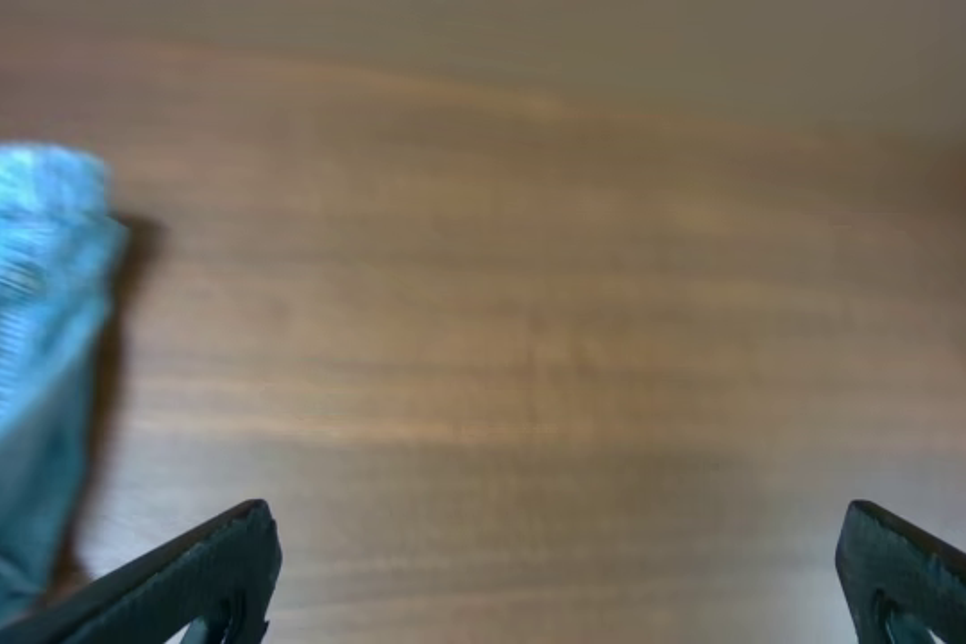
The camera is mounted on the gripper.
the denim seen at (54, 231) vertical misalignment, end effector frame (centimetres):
down by 2.3
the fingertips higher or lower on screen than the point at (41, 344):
lower
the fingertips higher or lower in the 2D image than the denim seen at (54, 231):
lower
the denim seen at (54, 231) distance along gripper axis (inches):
9.4
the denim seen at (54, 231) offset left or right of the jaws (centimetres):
left by 28.4
